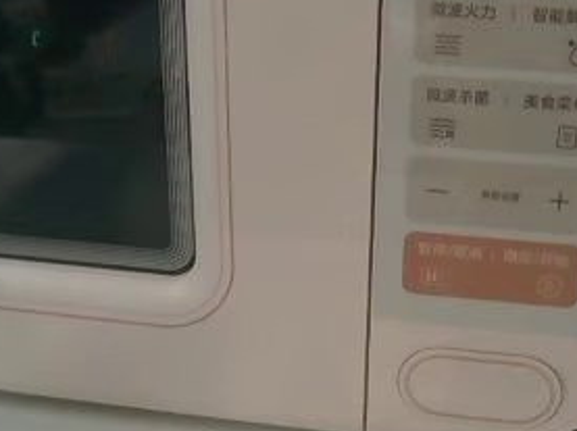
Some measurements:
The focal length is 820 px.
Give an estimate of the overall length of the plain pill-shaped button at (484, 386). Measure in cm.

5.8 centimeters

